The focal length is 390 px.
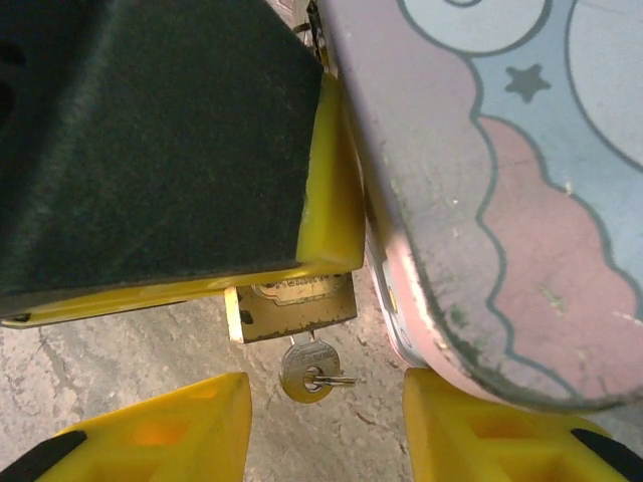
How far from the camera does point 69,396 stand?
0.117m

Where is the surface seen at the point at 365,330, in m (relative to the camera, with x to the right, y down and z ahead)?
(0.012, 0.026, 0.115)

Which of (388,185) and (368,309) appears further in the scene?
(368,309)

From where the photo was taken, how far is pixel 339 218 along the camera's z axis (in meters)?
0.063

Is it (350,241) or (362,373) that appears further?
(362,373)

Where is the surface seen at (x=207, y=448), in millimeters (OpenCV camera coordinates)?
(-18, 33, 62)

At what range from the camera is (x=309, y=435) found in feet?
0.355

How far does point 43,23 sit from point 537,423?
0.284 feet

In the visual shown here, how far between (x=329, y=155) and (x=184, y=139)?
0.024 m

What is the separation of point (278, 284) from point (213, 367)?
4.9cm

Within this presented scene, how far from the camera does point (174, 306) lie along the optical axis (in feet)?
0.400

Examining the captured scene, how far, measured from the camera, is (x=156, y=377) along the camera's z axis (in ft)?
0.382

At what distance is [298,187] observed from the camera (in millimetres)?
58

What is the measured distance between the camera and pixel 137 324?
0.121 meters

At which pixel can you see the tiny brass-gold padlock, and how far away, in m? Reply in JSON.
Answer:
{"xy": [292, 309], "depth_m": 0.084}

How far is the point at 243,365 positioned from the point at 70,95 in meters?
0.093

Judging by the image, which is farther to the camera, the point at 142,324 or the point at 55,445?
the point at 142,324

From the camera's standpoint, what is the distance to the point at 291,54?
2.43 inches
